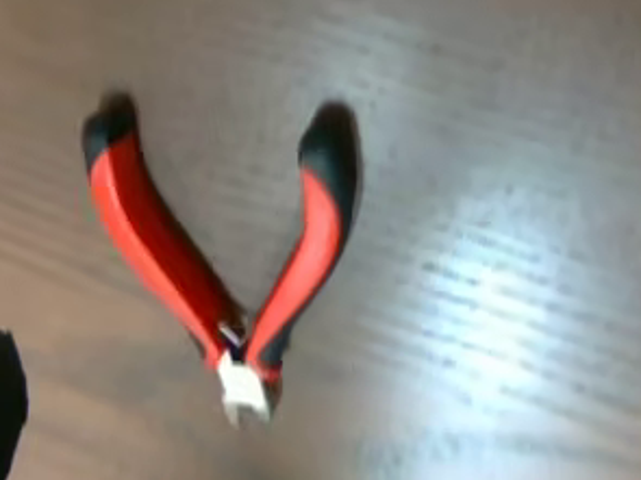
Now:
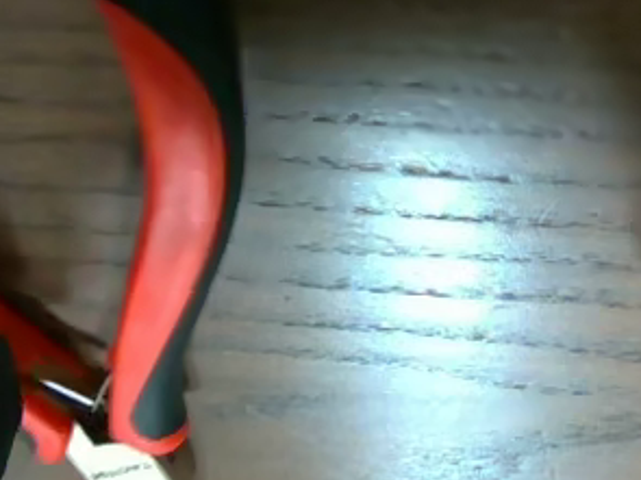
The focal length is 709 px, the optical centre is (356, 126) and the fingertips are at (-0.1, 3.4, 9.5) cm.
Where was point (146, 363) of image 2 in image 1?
[270, 331]
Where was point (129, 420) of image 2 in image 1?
[255, 357]
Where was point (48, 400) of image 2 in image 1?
[220, 335]
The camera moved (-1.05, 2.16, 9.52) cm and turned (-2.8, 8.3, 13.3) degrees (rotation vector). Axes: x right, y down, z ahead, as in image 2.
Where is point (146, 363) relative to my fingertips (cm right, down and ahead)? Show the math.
Same point in image 1: (270, 331)
Lens distortion: small
Corrected for the turn = (270, 331) rotated by (2.8, -8.3, -13.3) degrees = (213, 325)
Parallax in x = 213 - 146 = 67 px
Pixels from centre = 213 - 356 = -143 px
Depth = (focal length · move right - pixels from centre · move ahead) / parallax = (709 · (-1.05) - (-143) · 9.52) / 67 = (-744.45 - (-1361.36)) / 67 = 616.91 / 67 = 9.2 cm
Right of the camera = (x - centre x) · depth / focal length = (146 - 356) · 9.2 / 709 = -2.7 cm
Down from the camera = (y - centre y) · depth / focal length = (363 - 126) · 9.2 / 709 = 3.1 cm
From the fingertips = (right, down, depth) - fingertips = (-2.7, 3.1, 9.2) - (-0.1, 3.4, 9.5) = (-2.6, -0.3, -0.3) cm
Between the fingers? maybe
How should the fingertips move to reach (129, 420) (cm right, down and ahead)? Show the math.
Same point in image 1: (255, 357)
Lens distortion: small
Corrected for the turn = (255, 357) rotated by (2.8, -8.3, -13.3) degrees = (204, 354)
Parallax in x = 204 - 129 = 75 px
Pixels from centre = 204 - 356 = -152 px
Depth = (focal length · move right - pixels from centre · move ahead) / parallax = (709 · (-1.05) - (-152) · 9.52) / 75 = (-744.45 - (-1447.04)) / 75 = 702.59 / 75 = 9.4 cm
Right of the camera = (x - centre x) · depth / focal length = (129 - 356) · 9.4 / 709 = -3.0 cm
Down from the camera = (y - centre y) · depth / focal length = (420 - 126) · 9.4 / 709 = 3.9 cm
From the fingertips = (right, down, depth) - fingertips = (-3.0, 3.9, 9.4) - (-0.1, 3.4, 9.5) = (-2.9, 0.5, -0.1) cm
Between the fingers? maybe
